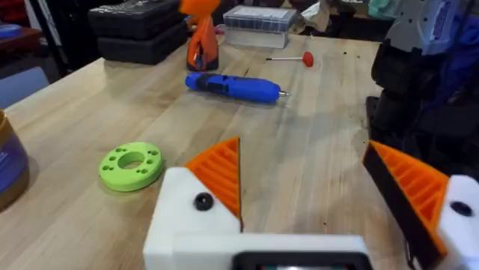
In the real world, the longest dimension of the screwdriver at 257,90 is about 22.6 centimeters.
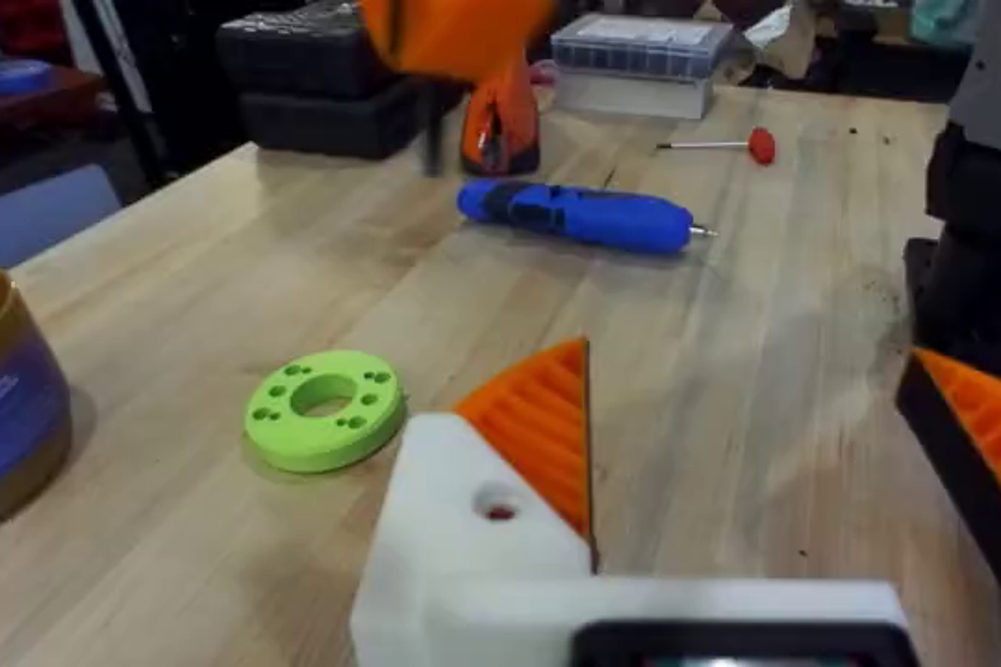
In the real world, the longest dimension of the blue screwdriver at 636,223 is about 22.7 centimeters.
